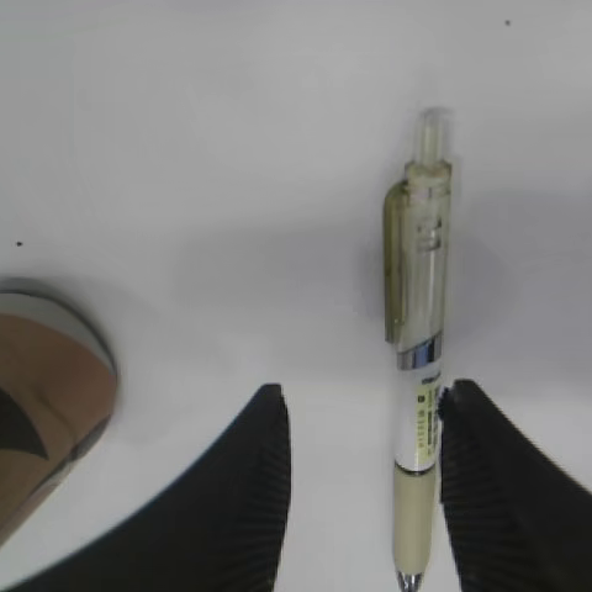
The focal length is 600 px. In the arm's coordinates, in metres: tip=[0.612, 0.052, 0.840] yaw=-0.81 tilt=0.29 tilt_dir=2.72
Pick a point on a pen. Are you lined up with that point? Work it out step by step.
Pen: at (418, 200)
Spot straight below the gripper: (395, 307)
Offset right in the image ~ 0.004 m
Offset up in the image ~ 0.028 m
Image right, in the arm's axes = (cos(yaw), sin(yaw)) = (cos(-0.81), sin(-0.81)) = (0.689, -0.724)
Image up, in the arm's axes = (-sin(yaw), cos(yaw)) = (0.724, 0.689)
Move = offset right * image right + offset up * image up = 0.004 * (0.689, -0.724) + 0.028 * (0.724, 0.689) = (0.023, 0.016) m
New position = tip + move = (0.612, 0.052) + (0.023, 0.016) = (0.635, 0.068) m
Length of the move = sqrt(0.023**2 + 0.016**2) = 0.028 m
Lined up (within 0.02 m)? 0.028 >= 0.02, so no
